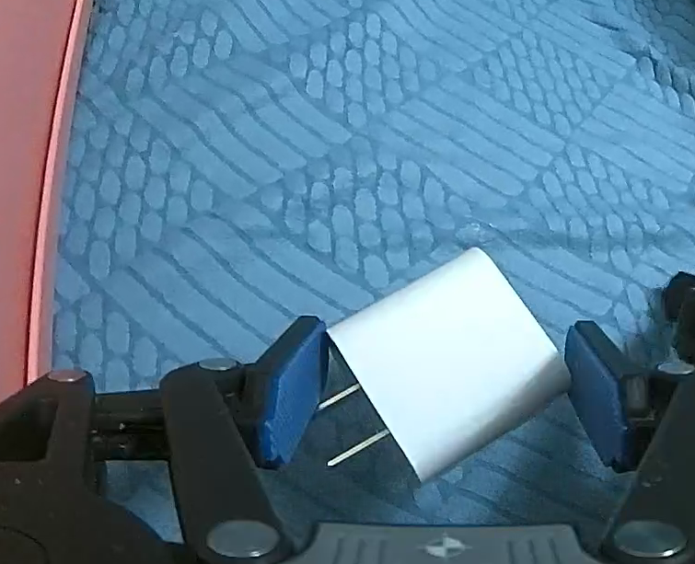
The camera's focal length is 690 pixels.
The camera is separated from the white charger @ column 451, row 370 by 5 inches.
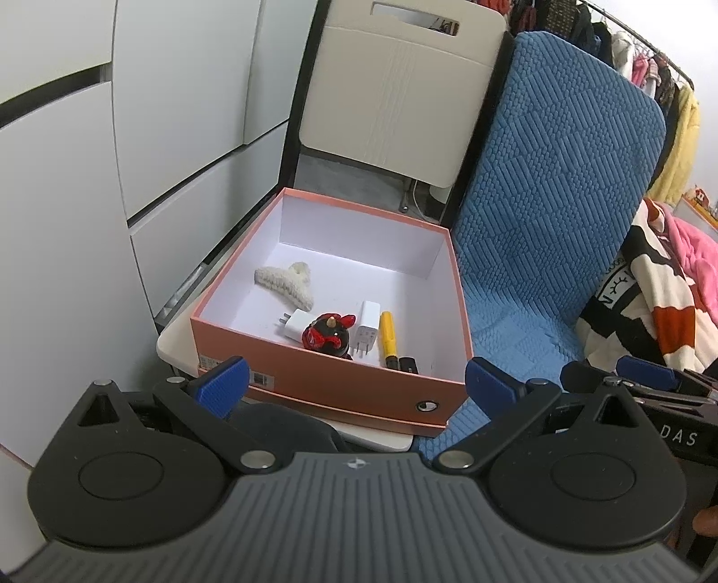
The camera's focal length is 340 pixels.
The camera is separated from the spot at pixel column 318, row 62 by 21 inches.
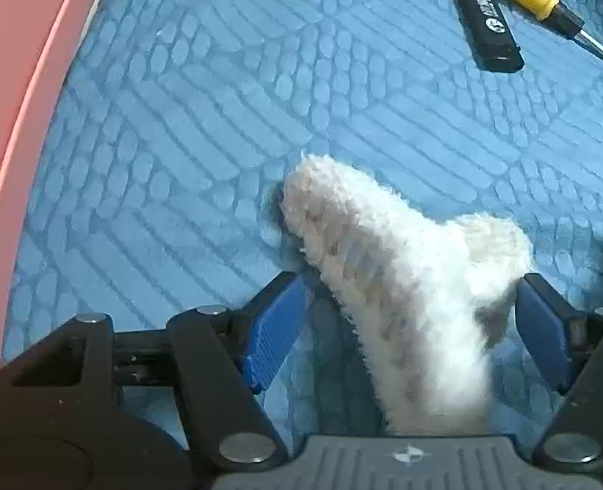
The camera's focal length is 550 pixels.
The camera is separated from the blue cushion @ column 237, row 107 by 9 inches.
